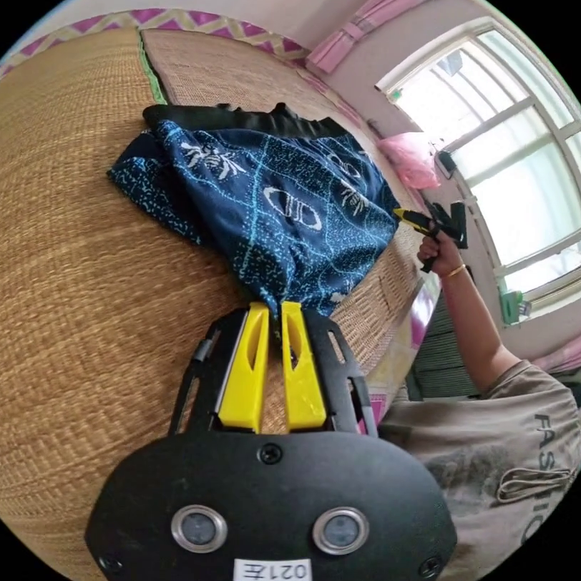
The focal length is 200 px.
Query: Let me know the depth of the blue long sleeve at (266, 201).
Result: Roughly 22.1cm
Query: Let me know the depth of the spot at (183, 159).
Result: Roughly 15.7cm
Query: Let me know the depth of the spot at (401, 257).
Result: Roughly 43.7cm
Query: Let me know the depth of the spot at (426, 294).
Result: Roughly 49.4cm
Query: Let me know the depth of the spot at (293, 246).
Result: Roughly 21.0cm
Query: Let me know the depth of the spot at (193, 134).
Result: Roughly 18.3cm
